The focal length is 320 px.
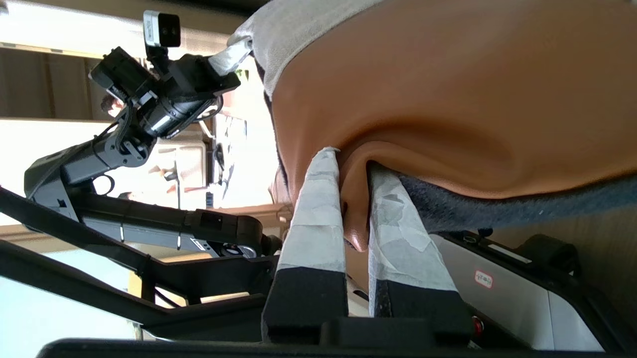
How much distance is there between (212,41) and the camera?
0.701 metres

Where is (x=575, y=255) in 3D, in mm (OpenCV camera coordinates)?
(494, 148, 616)

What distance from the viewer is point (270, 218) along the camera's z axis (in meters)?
1.666

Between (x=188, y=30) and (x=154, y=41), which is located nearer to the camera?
(x=154, y=41)

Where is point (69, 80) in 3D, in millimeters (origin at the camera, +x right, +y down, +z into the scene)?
(-3538, -1391, 4437)

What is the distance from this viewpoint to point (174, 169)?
4.327 m

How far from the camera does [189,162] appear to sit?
4.507 metres

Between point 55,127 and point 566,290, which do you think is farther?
point 55,127

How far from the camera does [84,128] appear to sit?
4395 mm

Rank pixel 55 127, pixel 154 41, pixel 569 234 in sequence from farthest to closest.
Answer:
pixel 55 127 → pixel 569 234 → pixel 154 41

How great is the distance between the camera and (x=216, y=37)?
0.694 m

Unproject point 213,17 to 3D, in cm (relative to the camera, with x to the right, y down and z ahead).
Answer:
(-23.6, -35.5, 69.7)

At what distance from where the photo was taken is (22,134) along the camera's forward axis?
396.6cm

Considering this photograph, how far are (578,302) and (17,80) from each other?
570.5cm

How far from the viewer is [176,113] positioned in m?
0.480

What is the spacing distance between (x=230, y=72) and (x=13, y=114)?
511.3 cm

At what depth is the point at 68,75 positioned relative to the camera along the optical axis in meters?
4.435

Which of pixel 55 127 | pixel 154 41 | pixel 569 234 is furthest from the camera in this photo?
pixel 55 127

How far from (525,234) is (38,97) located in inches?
218.68

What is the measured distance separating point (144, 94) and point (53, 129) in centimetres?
497.5

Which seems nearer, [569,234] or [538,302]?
[538,302]

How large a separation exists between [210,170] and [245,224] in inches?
166.00

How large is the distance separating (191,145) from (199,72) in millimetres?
4523
